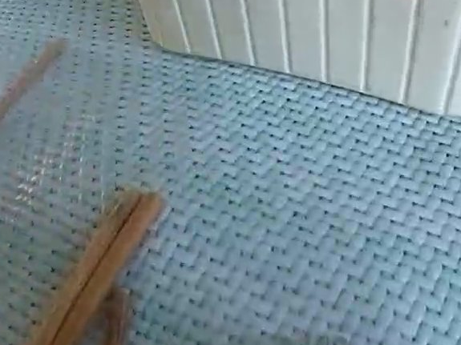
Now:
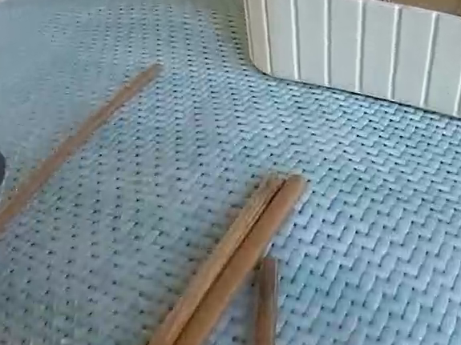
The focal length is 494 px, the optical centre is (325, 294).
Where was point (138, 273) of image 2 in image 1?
[8, 302]
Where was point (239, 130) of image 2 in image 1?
[116, 125]
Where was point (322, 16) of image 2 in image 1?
out of view
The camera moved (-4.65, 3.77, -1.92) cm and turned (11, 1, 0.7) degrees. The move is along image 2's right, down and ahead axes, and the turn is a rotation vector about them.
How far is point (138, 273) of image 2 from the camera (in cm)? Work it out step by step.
Match in image 1: (8, 302)
Lens distortion: too large to triangulate
Depth ~ 15.5 cm
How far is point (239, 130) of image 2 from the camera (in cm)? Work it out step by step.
Match in image 1: (116, 125)
Lens distortion: too large to triangulate
Depth ~ 19.4 cm
